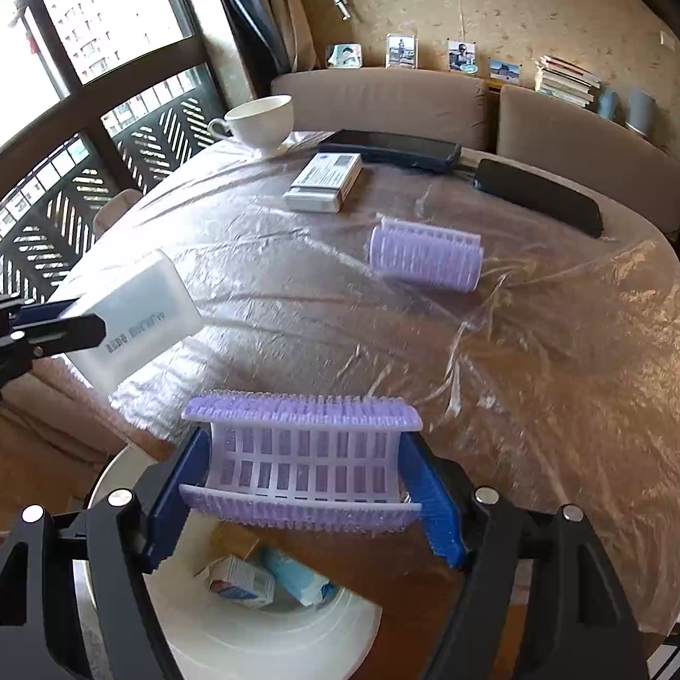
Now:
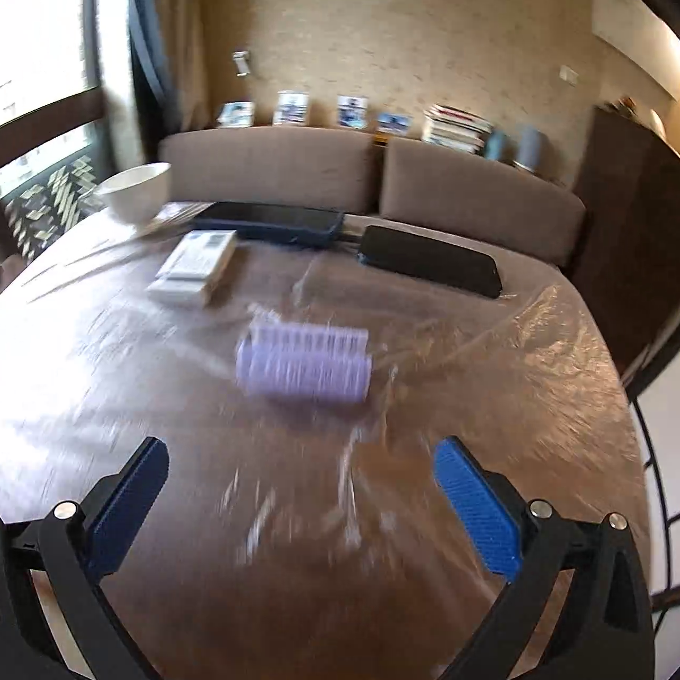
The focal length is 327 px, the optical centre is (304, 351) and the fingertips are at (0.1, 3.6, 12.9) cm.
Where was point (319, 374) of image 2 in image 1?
[438, 259]
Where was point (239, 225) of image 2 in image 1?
[364, 149]
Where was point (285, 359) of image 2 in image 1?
[411, 245]
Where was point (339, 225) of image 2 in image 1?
[456, 155]
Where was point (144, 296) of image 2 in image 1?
[276, 206]
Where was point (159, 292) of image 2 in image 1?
[294, 198]
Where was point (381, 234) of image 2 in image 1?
[495, 167]
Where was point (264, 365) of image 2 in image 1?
[392, 249]
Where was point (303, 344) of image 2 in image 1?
[421, 238]
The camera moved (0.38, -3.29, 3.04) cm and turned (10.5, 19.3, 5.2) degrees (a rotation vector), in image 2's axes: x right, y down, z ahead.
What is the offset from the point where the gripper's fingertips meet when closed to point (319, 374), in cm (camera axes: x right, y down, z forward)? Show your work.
In image 1: (438, 259)
Lens distortion: too large to triangulate
Depth ≈ 17.6 cm
Right of the camera = (x − centre x) × depth ÷ focal length = (319 − 304) × 17.6 ÷ 327 = 0.8 cm
Down from the camera = (y − centre y) × depth ÷ focal length = (374 − 351) × 17.6 ÷ 327 = 1.2 cm
From the fingertips = (right, down, depth) − fingertips = (0.8, 1.2, 17.6) − (0.1, 3.6, 12.9) = (0.7, -2.4, 4.7) cm
Between the fingers? no
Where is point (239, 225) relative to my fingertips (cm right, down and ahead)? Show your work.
In image 1: (364, 149)
Lens distortion: too large to triangulate
Depth ≈ 31.3 cm
Right of the camera ≈ -6.6 cm
Down from the camera ≈ -12.9 cm
From the fingertips = (right, down, depth) − fingertips = (-6.6, -12.9, 31.3) − (0.1, 3.6, 12.9) = (-6.7, -16.5, 18.4) cm
Between the fingers? no
